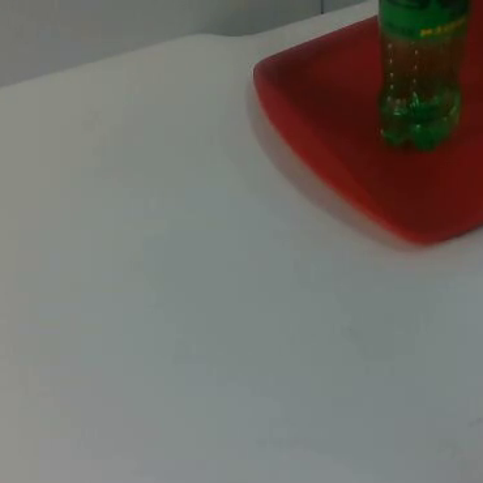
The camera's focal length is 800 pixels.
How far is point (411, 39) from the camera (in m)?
0.533
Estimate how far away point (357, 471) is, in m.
0.444
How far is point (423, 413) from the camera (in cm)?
46.5
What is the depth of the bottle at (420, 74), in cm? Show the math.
Real span ≈ 5.1 cm
Edge pixels: (384, 74), (457, 75)
Apparent span = √((457 − 384)² + (75 − 74)²) = 73 px
Depth = focal length × real span ÷ apparent span = 800 × 5.1 ÷ 73 = 55.9 cm
